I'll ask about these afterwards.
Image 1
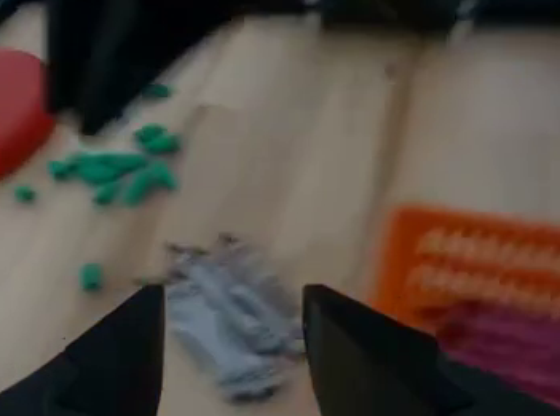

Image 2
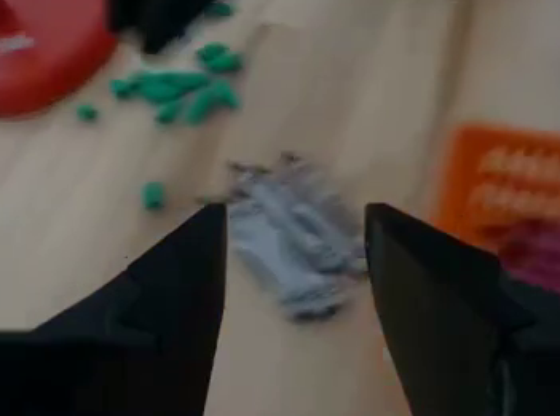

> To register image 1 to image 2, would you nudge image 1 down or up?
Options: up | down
up
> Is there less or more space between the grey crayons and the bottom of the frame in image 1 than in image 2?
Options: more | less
less
